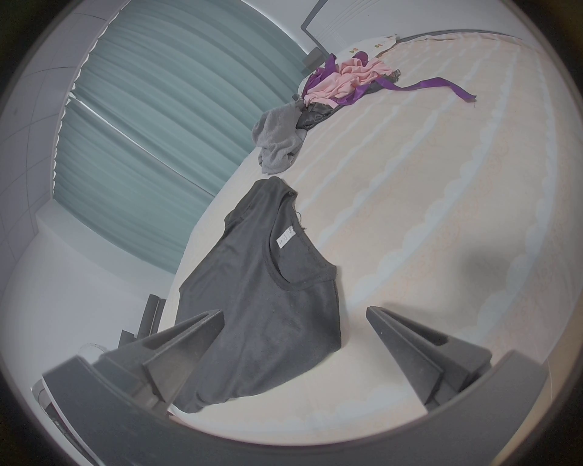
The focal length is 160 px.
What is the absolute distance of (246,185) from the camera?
58.0cm

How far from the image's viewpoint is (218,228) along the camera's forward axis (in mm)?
551

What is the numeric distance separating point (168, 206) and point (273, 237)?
194.4cm

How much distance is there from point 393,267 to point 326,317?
0.067 metres

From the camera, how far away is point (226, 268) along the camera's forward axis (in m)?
0.318

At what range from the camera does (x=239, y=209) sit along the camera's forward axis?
1.283 feet

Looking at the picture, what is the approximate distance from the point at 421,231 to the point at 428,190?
0.041 metres

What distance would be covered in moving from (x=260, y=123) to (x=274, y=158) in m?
0.135

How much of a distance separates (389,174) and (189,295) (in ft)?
1.873

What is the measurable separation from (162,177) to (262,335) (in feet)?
6.307

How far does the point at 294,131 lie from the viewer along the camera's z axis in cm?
39.4

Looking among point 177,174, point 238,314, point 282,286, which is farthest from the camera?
point 177,174

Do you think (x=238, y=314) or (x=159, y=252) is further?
(x=159, y=252)

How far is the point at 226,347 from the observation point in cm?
18.8

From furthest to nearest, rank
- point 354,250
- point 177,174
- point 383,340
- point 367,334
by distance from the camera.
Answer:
point 177,174 > point 354,250 > point 367,334 > point 383,340

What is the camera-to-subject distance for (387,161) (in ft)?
0.519

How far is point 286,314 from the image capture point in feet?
0.497

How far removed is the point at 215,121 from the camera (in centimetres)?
117.7

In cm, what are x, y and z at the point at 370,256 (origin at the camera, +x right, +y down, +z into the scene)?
(6.8, 2.0, 12.5)

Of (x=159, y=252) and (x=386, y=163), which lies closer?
(x=386, y=163)

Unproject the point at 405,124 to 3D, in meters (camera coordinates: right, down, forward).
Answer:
(0.158, -0.151, 0.159)

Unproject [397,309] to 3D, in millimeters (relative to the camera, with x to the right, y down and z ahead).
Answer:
(74, 53, 90)
